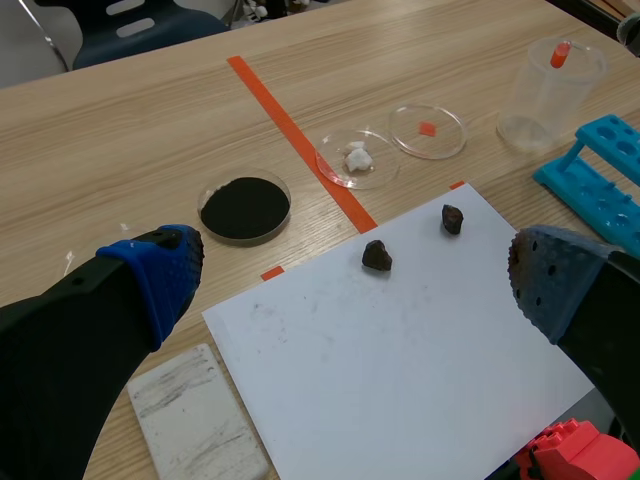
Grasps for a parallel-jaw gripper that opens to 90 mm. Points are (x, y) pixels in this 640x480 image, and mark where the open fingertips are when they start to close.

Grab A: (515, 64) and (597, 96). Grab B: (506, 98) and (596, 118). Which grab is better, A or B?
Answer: A

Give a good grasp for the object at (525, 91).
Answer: [[513, 64], [597, 97]]

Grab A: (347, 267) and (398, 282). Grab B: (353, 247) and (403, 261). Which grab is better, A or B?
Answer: B

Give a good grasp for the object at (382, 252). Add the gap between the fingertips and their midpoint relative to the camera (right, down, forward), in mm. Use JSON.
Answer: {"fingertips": [[352, 251], [403, 267]], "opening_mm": 47, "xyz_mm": [48, 11, 353]}

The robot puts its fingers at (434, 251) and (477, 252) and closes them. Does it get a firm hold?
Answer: No

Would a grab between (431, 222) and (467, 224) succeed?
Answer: Yes

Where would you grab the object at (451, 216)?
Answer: [[428, 223], [469, 223]]

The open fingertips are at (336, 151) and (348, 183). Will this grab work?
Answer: No

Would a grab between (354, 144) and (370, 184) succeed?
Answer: Yes

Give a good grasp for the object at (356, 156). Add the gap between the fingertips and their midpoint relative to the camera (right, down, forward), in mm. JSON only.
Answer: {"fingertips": [[338, 163], [377, 166]], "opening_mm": 42, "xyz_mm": [37, -88, 418]}

